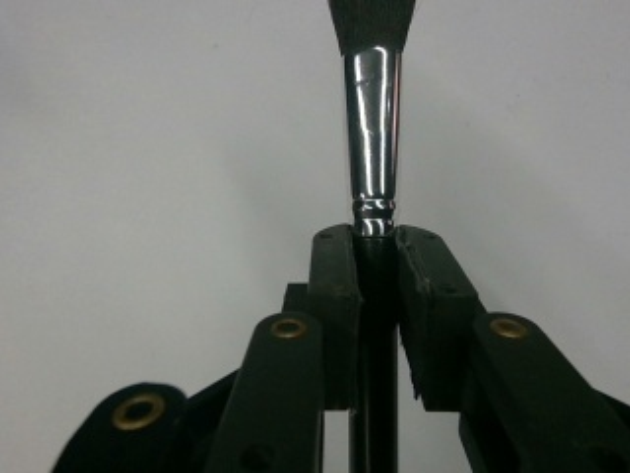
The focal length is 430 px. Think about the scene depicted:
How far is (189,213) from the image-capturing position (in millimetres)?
184

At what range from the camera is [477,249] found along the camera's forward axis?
0.540 feet

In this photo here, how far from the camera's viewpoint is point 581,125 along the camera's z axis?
181 millimetres

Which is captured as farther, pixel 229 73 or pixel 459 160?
pixel 229 73

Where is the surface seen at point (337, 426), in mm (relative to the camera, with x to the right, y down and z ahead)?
(8, 61, 137)

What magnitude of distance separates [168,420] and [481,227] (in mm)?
143

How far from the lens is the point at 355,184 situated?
0.10 meters

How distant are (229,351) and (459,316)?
107 millimetres

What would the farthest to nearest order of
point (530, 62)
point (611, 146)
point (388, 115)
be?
point (530, 62) → point (611, 146) → point (388, 115)

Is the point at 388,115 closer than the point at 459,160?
Yes

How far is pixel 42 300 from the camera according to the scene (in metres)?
0.18

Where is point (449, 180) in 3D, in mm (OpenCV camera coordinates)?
(57, -24, 177)

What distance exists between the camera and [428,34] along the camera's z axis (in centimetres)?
20.9

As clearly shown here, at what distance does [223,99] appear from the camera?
0.21 meters

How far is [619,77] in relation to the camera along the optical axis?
0.617 feet

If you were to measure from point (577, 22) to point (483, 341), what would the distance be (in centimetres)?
21.0

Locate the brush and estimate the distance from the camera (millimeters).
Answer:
(371,129), 98 millimeters

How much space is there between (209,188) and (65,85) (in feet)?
0.33
